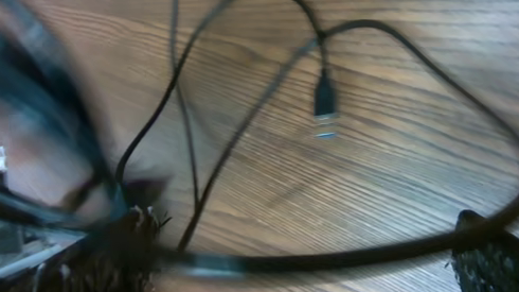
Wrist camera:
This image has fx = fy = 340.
Input: Please report the distance between the lens and the connector at (324, 95).
[A] 25.9 centimeters [B] 49.1 centimeters [C] 13.7 centimeters [D] 93.1 centimeters
Output: [A]
Input: Is the connector at (324, 95) left or right of the gripper, and by how much?
Output: right: 1.0 centimeters
